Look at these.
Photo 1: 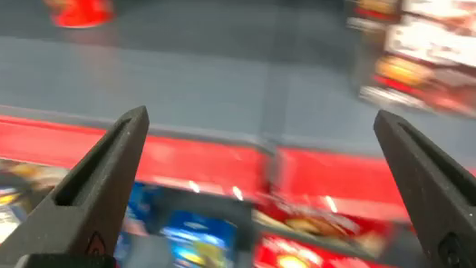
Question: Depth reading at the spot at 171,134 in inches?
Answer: 9.4 in

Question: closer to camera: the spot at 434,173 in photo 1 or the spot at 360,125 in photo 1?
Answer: the spot at 434,173 in photo 1

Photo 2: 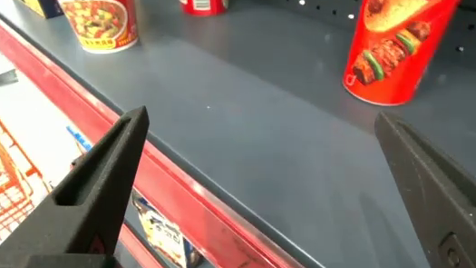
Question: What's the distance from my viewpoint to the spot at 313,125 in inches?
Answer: 9.1 in

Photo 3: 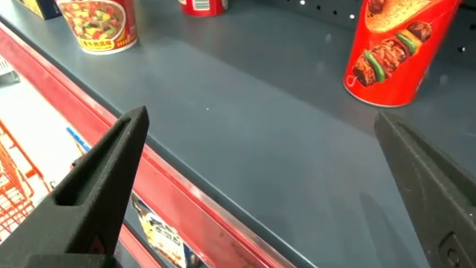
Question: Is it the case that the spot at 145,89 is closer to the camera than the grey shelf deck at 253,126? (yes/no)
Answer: no

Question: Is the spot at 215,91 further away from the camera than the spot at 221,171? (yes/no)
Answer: yes

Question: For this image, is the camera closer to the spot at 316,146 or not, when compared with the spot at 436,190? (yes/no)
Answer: no

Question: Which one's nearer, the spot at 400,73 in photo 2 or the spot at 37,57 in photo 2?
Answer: the spot at 400,73 in photo 2

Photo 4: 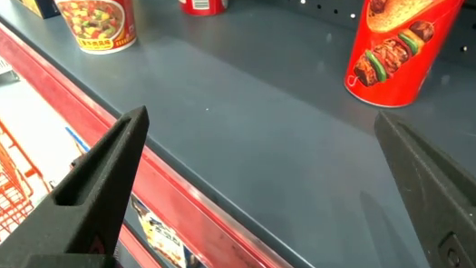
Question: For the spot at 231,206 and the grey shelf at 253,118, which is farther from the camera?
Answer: the grey shelf at 253,118

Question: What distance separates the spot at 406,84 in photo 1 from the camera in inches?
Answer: 9.5 in

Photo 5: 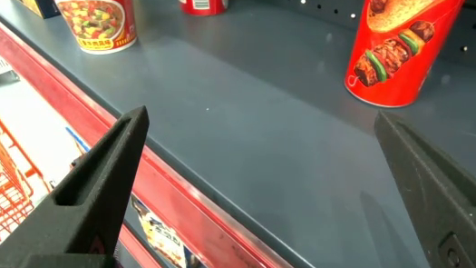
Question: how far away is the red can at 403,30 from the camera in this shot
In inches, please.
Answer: 7.7 in

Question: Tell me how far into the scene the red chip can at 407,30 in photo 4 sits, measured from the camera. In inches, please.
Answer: 7.6 in

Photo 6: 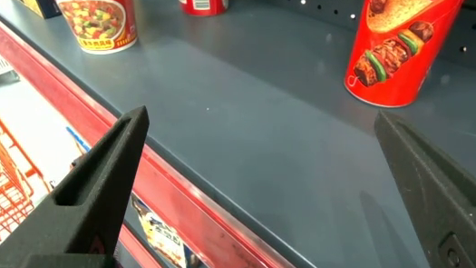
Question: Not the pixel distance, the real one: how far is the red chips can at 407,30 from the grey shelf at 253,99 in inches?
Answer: 4.8 in

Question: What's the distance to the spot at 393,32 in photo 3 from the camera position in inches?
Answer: 7.9 in

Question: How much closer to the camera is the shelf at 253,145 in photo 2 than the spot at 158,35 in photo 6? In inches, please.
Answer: 4.5 in

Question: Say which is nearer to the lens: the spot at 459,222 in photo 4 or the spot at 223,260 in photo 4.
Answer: the spot at 459,222 in photo 4

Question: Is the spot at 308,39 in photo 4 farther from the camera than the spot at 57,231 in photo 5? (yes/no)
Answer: yes

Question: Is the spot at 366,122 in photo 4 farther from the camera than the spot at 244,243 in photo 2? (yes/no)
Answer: yes

